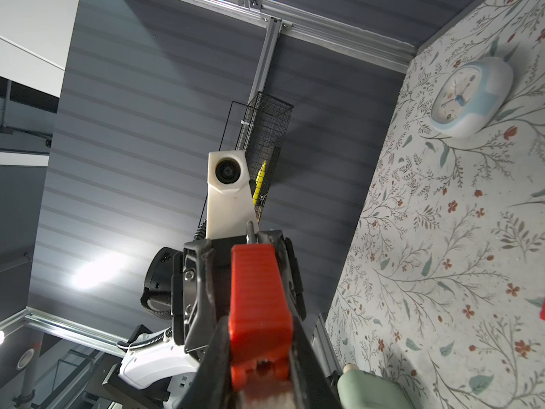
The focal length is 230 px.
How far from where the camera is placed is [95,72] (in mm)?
628

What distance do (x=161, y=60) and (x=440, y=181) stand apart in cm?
72.8

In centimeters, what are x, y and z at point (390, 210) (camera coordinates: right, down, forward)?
(25.0, 1.1, 50.2)

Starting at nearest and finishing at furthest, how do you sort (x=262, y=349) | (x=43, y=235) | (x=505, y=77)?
(x=262, y=349) → (x=505, y=77) → (x=43, y=235)

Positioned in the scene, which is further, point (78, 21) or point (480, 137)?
point (78, 21)

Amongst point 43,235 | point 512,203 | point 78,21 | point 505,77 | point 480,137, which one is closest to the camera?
point 512,203

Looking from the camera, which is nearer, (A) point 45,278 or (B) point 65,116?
(B) point 65,116

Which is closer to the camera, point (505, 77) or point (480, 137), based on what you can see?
point (505, 77)

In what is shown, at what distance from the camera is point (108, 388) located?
34.5cm

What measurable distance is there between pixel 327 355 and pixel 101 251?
833 mm

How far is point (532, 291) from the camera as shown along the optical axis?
0.23 metres

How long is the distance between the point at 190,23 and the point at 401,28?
0.55m

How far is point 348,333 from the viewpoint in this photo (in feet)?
1.74

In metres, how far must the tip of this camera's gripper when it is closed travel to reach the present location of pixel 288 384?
0.02

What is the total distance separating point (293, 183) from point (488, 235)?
17.95 inches

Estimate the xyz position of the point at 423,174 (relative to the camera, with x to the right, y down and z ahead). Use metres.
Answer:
(0.274, -0.051, 0.431)

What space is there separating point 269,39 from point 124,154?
20.33 inches

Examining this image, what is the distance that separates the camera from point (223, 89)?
64.4cm

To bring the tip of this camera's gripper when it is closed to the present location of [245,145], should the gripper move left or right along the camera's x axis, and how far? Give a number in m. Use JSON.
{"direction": "left", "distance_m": 0.075}

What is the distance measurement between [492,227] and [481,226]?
1.2 centimetres

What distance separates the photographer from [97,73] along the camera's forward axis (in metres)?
0.63

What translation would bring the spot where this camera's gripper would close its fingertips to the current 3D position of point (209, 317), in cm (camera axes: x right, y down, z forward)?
(-3.0, 1.0, 3.2)

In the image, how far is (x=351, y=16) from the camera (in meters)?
0.57

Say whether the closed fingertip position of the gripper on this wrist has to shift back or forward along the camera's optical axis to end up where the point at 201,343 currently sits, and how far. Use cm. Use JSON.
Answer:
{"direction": "forward", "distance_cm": 3.7}

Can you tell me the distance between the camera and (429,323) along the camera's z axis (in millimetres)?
332

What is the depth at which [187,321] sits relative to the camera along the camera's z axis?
14.3 cm

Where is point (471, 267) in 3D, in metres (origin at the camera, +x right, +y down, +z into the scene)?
(0.244, 0.072, 0.297)
